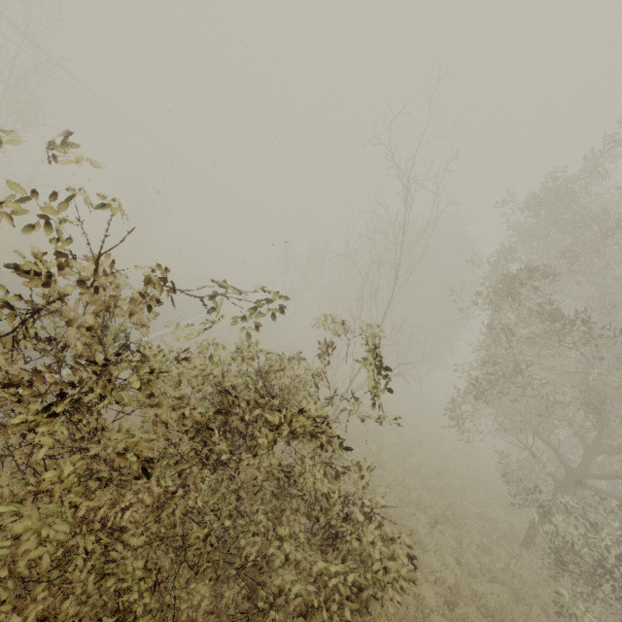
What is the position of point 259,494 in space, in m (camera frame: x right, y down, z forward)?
(-0.81, 2.92, 4.95)

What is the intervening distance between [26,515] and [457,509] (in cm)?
1359

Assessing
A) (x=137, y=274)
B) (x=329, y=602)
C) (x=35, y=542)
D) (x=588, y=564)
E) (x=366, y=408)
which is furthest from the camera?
(x=137, y=274)

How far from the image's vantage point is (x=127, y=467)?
11.8 feet

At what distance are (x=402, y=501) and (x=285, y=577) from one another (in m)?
8.99

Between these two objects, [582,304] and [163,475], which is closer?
[163,475]

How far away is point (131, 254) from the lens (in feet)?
99.7

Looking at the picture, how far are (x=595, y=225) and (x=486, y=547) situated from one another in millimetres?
12647

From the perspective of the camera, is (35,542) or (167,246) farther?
(167,246)

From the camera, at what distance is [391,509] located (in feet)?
34.1

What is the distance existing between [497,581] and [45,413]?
13.0 m

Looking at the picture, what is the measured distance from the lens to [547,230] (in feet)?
39.0

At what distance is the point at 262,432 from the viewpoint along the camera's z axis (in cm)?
331

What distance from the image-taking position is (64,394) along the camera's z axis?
206 cm

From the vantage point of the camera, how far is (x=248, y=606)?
5641 millimetres

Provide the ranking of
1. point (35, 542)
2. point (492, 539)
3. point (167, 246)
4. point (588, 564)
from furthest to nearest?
point (167, 246)
point (492, 539)
point (588, 564)
point (35, 542)

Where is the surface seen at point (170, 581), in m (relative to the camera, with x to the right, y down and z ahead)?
(-1.76, 3.38, 3.89)

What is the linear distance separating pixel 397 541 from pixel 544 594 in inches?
355

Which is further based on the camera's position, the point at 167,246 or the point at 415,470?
the point at 167,246

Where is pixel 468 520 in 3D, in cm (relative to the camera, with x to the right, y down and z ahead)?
(605, 803, 1192)

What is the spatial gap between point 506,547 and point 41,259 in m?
15.7
